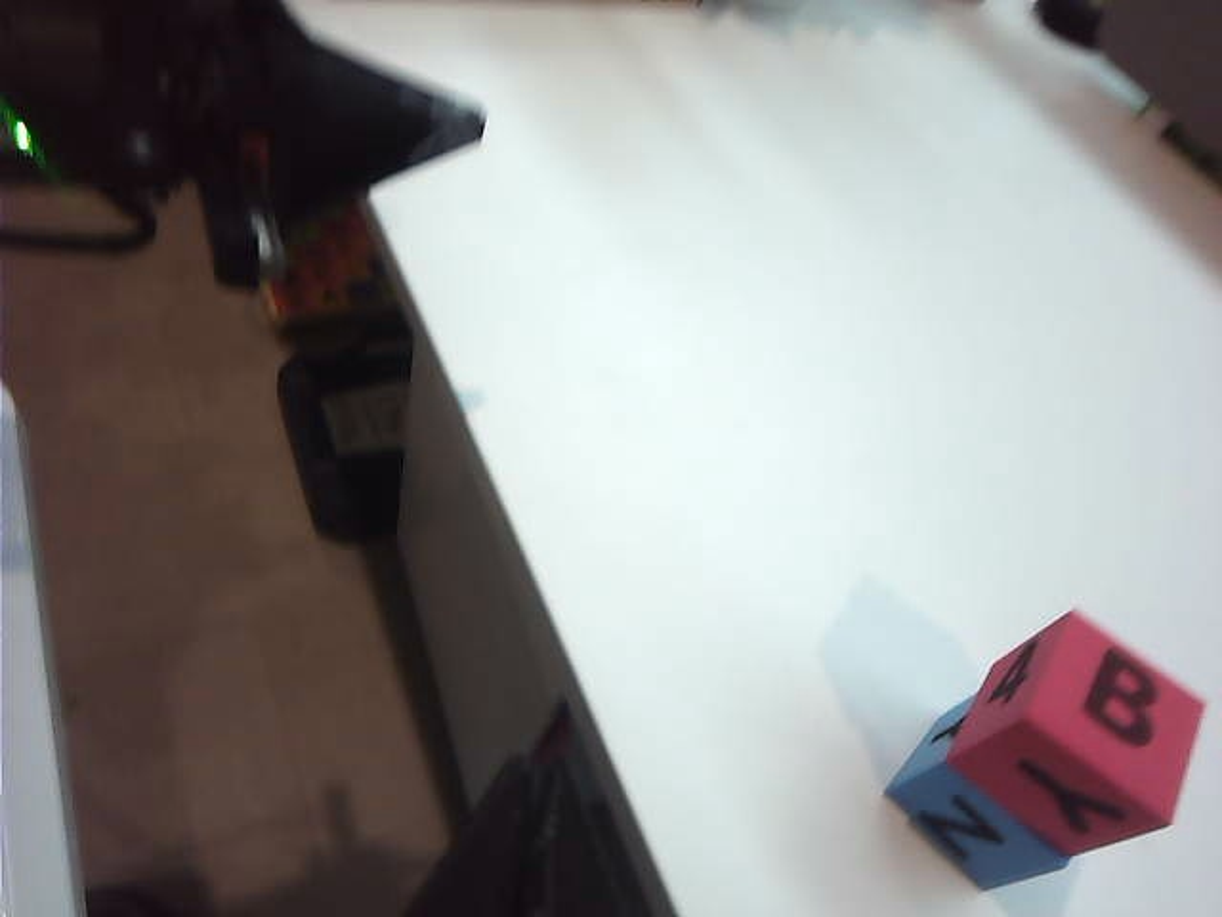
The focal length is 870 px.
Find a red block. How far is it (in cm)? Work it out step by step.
Position in the image: (1075, 736)
Edge pixels: (990, 673), (1174, 807)
Size in the image = sqrt((1174 - 990)^2 + (807 - 673)^2) = 228 px
Physical size ≈ 7.1 cm
Distance from the camera = focal length * physical size / size in the image = 870 * 7.1 / 228 = 27.1 cm
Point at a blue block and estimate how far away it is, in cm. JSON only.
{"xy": [986, 841], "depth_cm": 31.1}
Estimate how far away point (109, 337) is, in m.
1.20
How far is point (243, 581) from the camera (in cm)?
103.6
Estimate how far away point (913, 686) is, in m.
0.38
